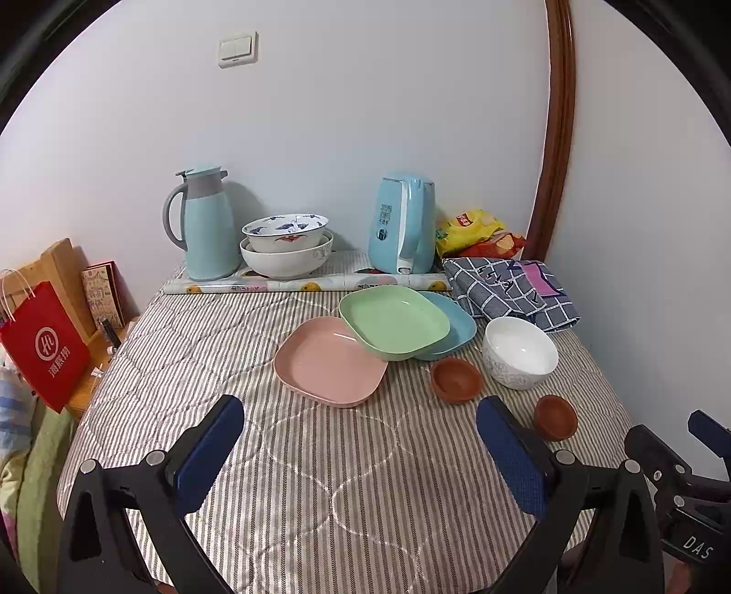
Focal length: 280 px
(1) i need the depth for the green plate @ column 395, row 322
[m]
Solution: Somewhere near 0.416 m.
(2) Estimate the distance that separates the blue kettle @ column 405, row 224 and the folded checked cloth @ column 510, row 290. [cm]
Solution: roughly 24.4 cm
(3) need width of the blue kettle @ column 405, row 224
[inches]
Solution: It measures about 5.2 in.
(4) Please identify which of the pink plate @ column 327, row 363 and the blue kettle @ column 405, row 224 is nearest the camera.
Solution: The pink plate, by the look of it.
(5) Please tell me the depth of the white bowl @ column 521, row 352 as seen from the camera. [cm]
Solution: 38.8 cm.
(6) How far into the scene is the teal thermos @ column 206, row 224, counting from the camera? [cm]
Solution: About 48.2 cm from the camera.
